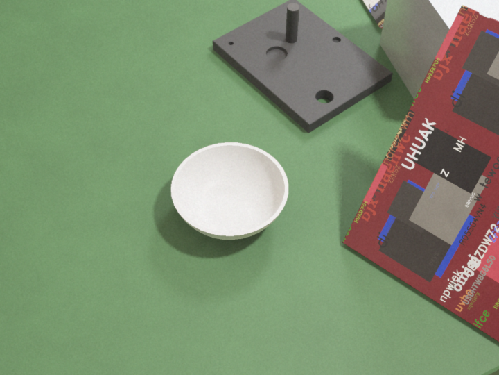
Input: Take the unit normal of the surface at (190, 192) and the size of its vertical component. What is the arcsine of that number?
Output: Approx. 44 deg
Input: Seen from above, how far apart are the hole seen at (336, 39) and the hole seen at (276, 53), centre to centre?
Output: Approx. 6.5cm
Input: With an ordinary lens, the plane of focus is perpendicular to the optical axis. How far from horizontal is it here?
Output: Approx. 38 deg
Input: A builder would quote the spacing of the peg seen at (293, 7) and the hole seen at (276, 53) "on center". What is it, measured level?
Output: Approx. 2.6cm
